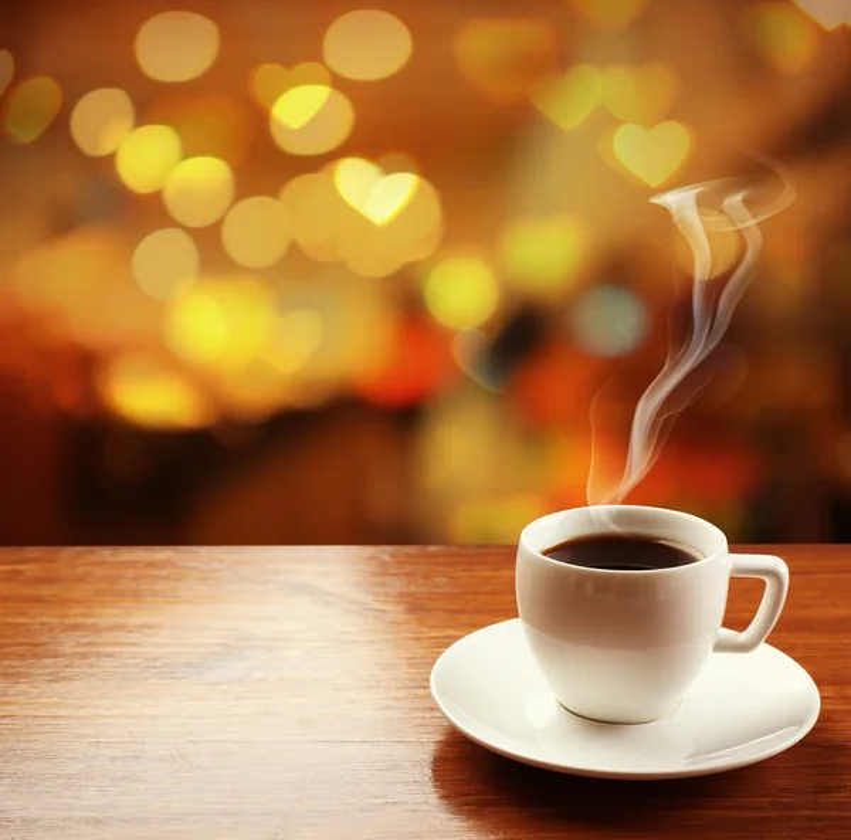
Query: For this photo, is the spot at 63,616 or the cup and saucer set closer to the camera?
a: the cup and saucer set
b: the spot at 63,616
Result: a
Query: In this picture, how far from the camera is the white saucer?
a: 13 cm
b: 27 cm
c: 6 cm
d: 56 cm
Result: d
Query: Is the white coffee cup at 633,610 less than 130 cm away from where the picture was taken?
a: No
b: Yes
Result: b
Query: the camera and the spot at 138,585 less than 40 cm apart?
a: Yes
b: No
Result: b
